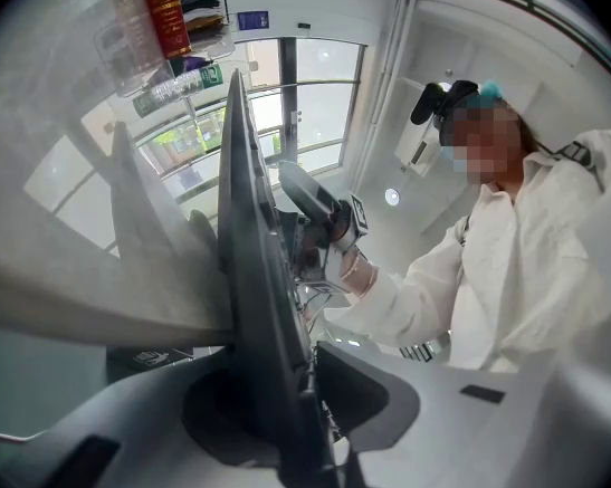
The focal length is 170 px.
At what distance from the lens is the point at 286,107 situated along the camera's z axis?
10.110 feet

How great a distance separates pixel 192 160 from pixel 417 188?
6.104 metres

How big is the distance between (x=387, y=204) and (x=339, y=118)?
346.4 centimetres

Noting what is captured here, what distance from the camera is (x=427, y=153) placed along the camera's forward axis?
3.251 metres

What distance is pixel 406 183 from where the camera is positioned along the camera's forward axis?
4.965 metres

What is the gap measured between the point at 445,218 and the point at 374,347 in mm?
4477

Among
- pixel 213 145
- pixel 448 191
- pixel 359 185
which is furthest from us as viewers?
pixel 359 185

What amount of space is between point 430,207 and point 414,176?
1060 mm

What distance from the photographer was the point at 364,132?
430.0 centimetres

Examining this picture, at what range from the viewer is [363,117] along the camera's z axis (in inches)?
152.57

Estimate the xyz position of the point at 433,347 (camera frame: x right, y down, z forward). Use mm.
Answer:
(4629, 3569, 4558)

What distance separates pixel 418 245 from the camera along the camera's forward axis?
5595 millimetres

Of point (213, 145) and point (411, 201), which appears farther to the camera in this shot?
point (411, 201)

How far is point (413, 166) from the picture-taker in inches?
152.16

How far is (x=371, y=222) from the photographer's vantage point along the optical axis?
5.940m

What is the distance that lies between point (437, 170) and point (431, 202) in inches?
40.40

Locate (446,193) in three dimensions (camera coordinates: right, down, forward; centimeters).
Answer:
(405.9, -151.6, 407.7)

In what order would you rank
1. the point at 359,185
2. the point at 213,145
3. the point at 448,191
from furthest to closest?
1. the point at 359,185
2. the point at 448,191
3. the point at 213,145

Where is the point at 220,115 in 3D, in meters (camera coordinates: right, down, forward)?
(-1.519, -2.413, 2.531)

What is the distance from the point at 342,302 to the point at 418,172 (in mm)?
4186

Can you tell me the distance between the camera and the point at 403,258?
533.3cm

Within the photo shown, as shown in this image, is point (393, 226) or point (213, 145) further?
point (393, 226)
